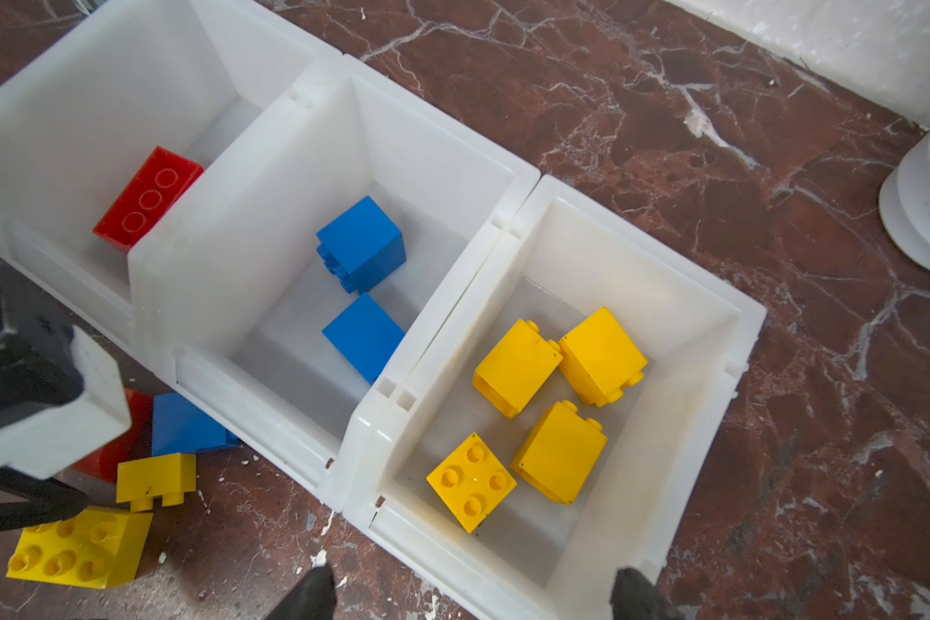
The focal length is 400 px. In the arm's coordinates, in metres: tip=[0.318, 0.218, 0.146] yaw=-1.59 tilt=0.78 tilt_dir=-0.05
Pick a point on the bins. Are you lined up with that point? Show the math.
Bins: pixel (522, 183)
Where the gripper would land, going straight down: (456, 541)
Gap right in the picture: about 0.031 m
Gap up in the picture: about 0.154 m
Picture right, in the arm's axes = (cos(yaw), sin(yaw)) = (cos(-1.59), sin(-1.59)) = (-0.019, -1.000)
Picture up, in the arm's axes = (-sin(yaw), cos(yaw)) = (1.000, -0.019)
Move = gap right * picture right + gap up * picture up = 0.031 * (-0.019, -1.000) + 0.154 * (1.000, -0.019) = (0.153, -0.034) m
Target = tip + move = (0.318, 0.218) + (0.153, -0.034) = (0.471, 0.184) m
Length of the move = sqrt(0.153^2 + (-0.034)^2) = 0.157 m
Lined up (within 0.02 m)? 0.157 >= 0.02, so no
